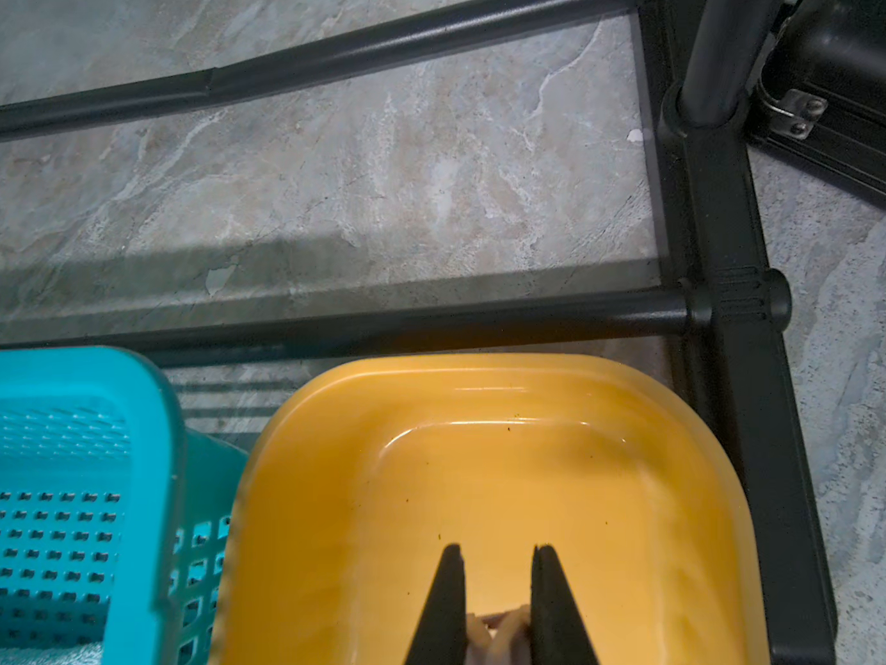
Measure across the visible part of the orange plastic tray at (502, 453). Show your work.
True size ≈ 15.7 cm
Edge pixels: (231, 534), (752, 534)
Size in the image = 752 − 231 = 521 px
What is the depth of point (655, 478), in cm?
17.7
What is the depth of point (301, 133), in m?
0.267
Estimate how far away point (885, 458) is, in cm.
17.4
